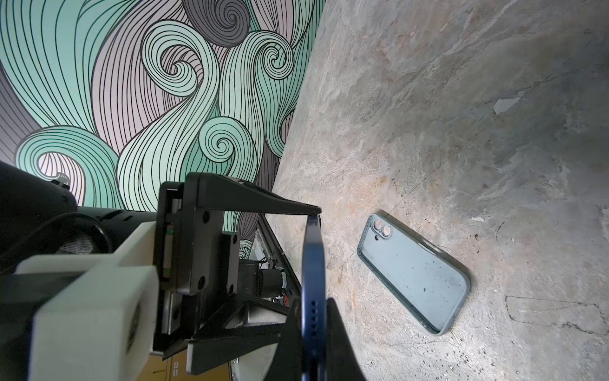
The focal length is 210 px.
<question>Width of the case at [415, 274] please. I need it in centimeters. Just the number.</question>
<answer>8.3</answer>
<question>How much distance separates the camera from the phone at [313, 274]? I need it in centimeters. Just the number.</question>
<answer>6.8</answer>
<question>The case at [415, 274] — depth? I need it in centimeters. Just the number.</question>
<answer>26.7</answer>
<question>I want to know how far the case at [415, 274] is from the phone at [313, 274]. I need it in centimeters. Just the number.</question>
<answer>24.8</answer>
